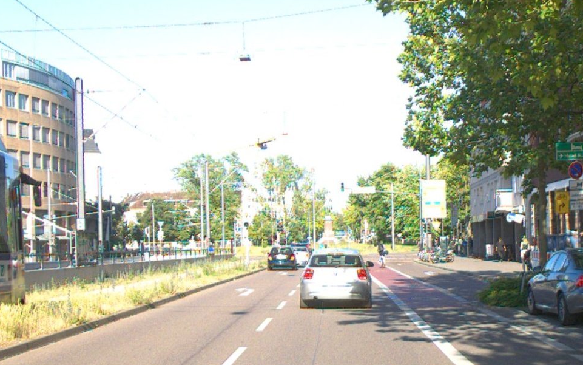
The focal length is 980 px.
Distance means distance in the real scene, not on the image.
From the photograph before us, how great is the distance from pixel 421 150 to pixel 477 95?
116 inches

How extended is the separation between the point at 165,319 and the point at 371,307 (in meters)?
5.72

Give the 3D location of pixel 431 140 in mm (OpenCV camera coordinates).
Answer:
(3696, -1060, 25904)

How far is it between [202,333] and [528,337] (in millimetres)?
5575

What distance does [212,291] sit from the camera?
3038cm

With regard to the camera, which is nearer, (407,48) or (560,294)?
(560,294)

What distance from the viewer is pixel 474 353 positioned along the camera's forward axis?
45.6 ft

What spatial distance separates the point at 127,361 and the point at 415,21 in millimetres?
5474

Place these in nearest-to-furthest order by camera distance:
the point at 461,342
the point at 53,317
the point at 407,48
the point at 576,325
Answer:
the point at 461,342, the point at 53,317, the point at 576,325, the point at 407,48

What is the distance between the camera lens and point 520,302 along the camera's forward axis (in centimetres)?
2370

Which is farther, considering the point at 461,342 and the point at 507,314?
the point at 507,314

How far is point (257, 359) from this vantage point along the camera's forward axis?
1297cm

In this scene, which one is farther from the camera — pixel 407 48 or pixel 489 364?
pixel 407 48

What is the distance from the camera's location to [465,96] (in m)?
24.5

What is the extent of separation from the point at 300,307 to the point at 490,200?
181 feet

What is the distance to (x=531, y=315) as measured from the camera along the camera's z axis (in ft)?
69.0

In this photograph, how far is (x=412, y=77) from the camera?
26554 mm

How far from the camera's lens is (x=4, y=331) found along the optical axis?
14.2 metres

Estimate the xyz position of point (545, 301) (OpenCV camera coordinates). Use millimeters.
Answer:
(5407, 2408, 20501)

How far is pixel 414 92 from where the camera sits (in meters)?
27.2

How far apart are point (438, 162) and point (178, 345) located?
46.2 feet

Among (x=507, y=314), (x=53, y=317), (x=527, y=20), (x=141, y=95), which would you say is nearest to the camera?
(x=527, y=20)

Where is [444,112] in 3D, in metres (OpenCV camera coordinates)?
(4.56, -1.99, 29.17)
